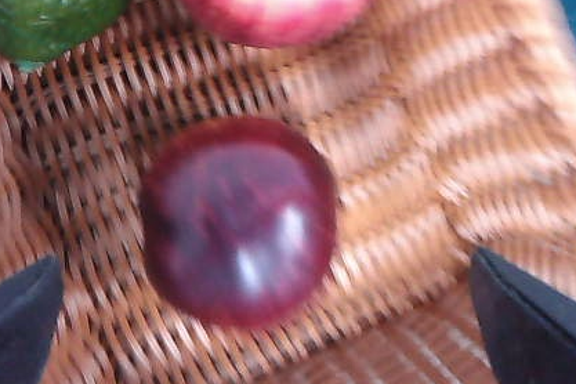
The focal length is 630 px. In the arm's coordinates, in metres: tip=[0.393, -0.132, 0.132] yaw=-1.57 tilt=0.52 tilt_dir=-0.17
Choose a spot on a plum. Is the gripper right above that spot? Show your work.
Plum: at (238, 220)
Where the gripper would land: (259, 258)
Gap right in the image ≈ -0.006 m
Gap up in the image ≈ 0.010 m
Image right, in the arm's axes = (cos(yaw), sin(yaw)) = (cos(-1.57), sin(-1.57)) = (0.001, -1.000)
Image up, in the arm's axes = (-sin(yaw), cos(yaw)) = (1.000, 0.001)
Move = gap right × image right + gap up × image up = -0.006 × (0.001, -1.000) + 0.010 × (1.000, 0.001) = (0.010, 0.006) m
Target = tip + move = (0.393, -0.132) + (0.010, 0.006) = (0.403, -0.126) m
Distance to move = √(0.010² + 0.006²) = 0.012 m
Lined up (within 0.02 m)? 0.012 < 0.02, so yes
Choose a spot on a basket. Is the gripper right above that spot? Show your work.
Basket: at (397, 203)
Where the gripper would land: (259, 258)
Gap right in the image ≈ 0.055 m
Gap up in the image ≈ 0.015 m
Image right, in the arm's axes = (cos(yaw), sin(yaw)) = (cos(-1.57), sin(-1.57)) = (0.001, -1.000)
Image up, in the arm's axes = (-sin(yaw), cos(yaw)) = (1.000, 0.001)
Move = gap right × image right + gap up × image up = 0.055 × (0.001, -1.000) + 0.015 × (1.000, 0.001) = (0.015, -0.055) m
Target = tip + move = (0.393, -0.132) + (0.015, -0.055) = (0.408, -0.187) m
Distance to move = √(0.015² + (-0.055)²) = 0.057 m
Lined up (within 0.02 m)? 0.057 ≥ 0.02, so no
